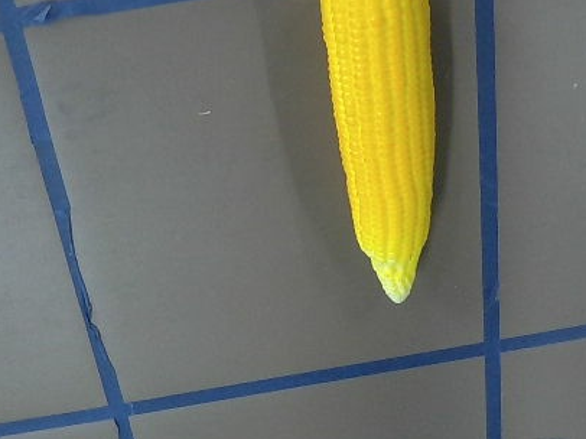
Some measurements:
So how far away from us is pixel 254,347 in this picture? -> 40.8 centimeters, roughly.
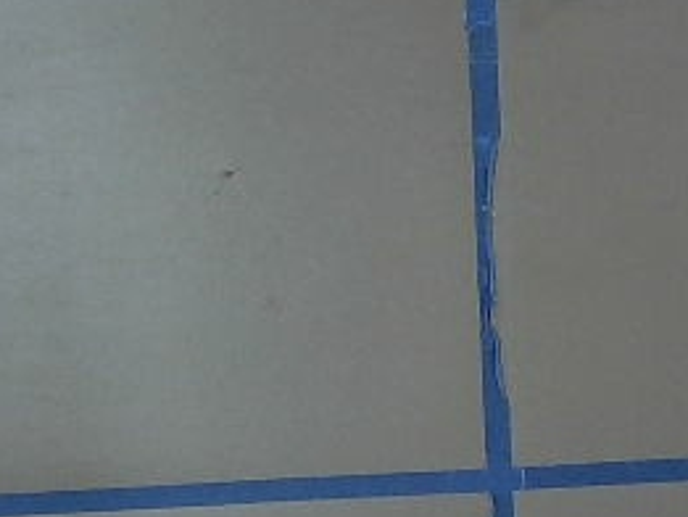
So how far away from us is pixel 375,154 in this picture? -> 43.2 centimeters, roughly.
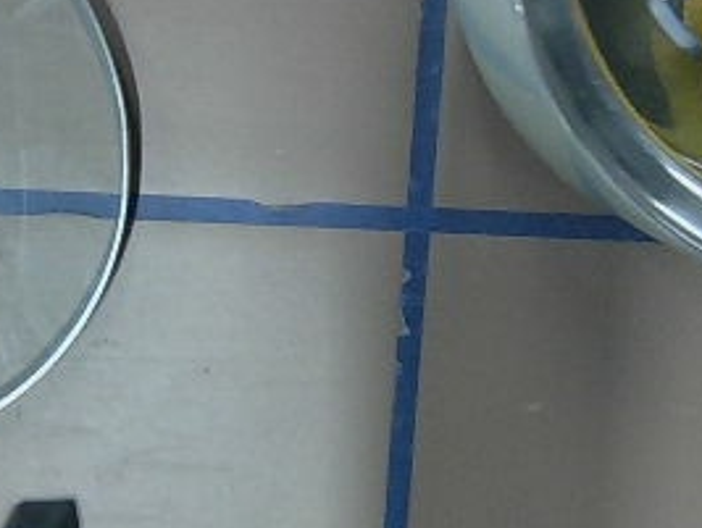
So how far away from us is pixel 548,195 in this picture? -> 46.4 centimeters, roughly.
